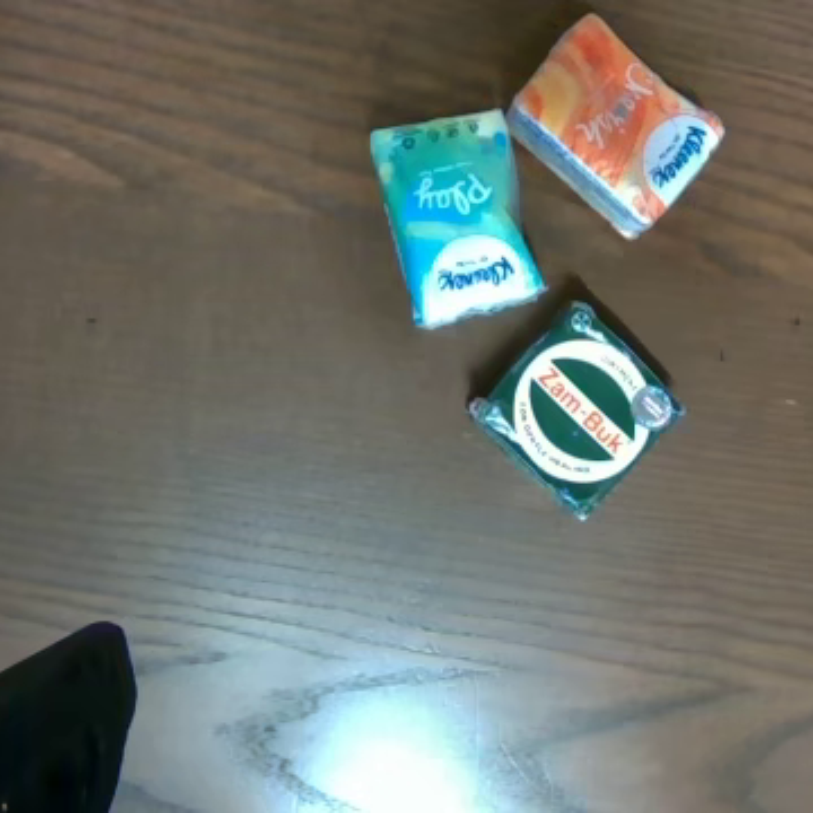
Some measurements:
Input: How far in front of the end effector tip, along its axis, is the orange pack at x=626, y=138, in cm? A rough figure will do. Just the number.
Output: 23
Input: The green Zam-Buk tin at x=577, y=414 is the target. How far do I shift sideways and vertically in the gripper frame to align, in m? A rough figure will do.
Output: right by 0.04 and down by 0.06
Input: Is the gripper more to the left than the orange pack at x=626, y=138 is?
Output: yes
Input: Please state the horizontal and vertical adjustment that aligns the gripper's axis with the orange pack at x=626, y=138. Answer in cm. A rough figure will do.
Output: right by 5 and up by 4
